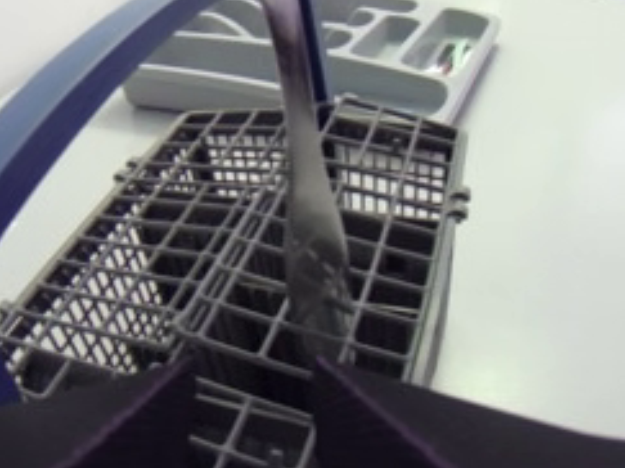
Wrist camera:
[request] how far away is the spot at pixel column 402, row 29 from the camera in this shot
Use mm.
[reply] It's roughly 611 mm from the lens.
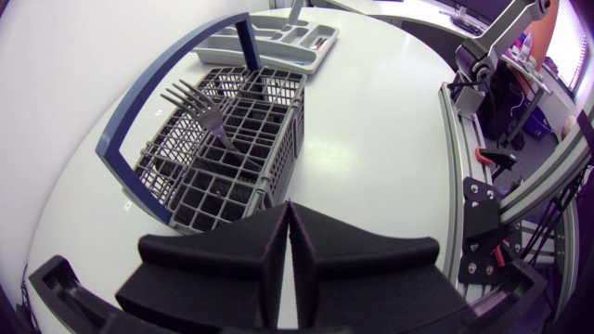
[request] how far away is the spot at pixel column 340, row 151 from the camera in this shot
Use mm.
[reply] It's roughly 330 mm from the lens.
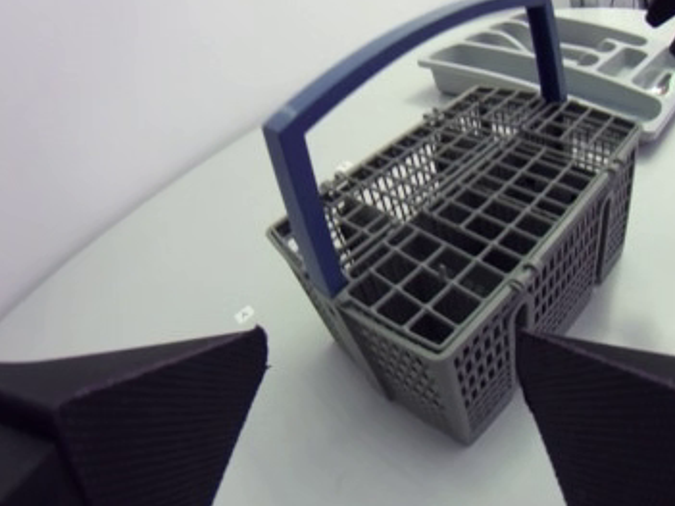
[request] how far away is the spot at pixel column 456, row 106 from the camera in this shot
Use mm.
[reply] It's roughly 311 mm from the lens.
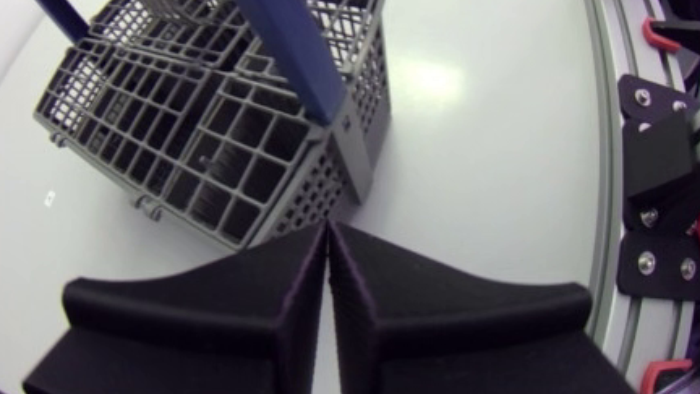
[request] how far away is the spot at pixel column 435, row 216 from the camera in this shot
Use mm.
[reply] It's roughly 252 mm from the lens.
